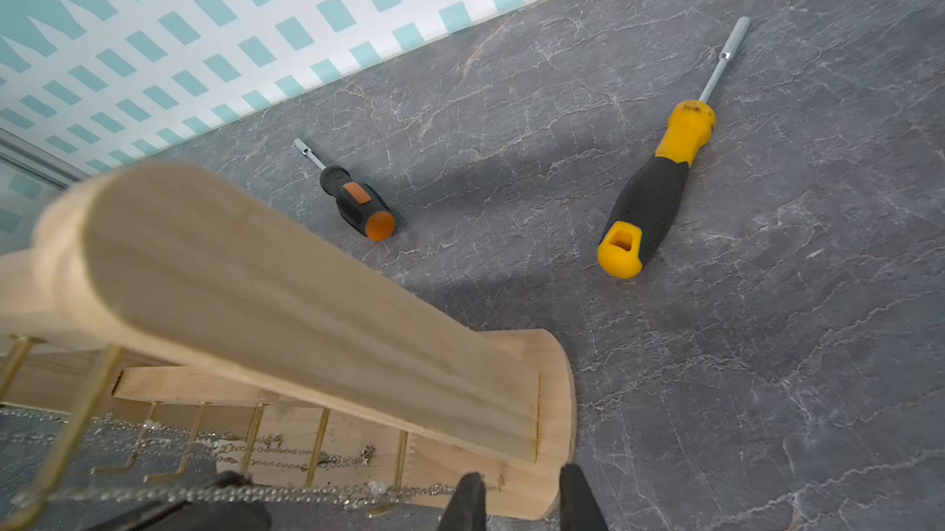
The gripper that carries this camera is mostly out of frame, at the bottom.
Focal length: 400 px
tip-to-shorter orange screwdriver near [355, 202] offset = 127 millimeters left, then 1 millimeter up, then 234 millimeters forward
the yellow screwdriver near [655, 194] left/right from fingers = 74 millimeters right
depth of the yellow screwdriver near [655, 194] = 221 millimeters
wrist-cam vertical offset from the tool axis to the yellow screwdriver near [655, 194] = 29 millimeters up
